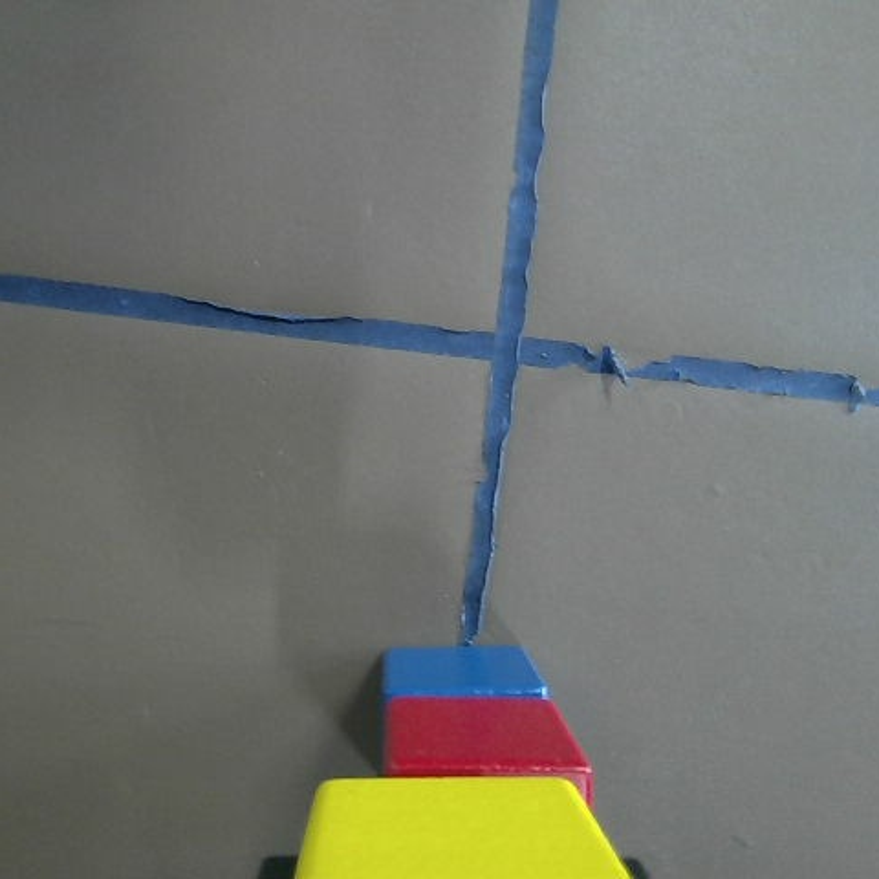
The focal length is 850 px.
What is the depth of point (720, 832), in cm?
30.5
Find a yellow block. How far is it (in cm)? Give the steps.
Pixel: (374, 828)
Edge pixels: (308, 827), (599, 827)
Span in pixels = 599 - 308 = 291 px
Real span ~ 5.0 cm
Depth = focal length * real span / span in pixels = 850 * 5.0 / 291 = 14.6 cm
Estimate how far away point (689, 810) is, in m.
0.305
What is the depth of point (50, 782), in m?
0.299
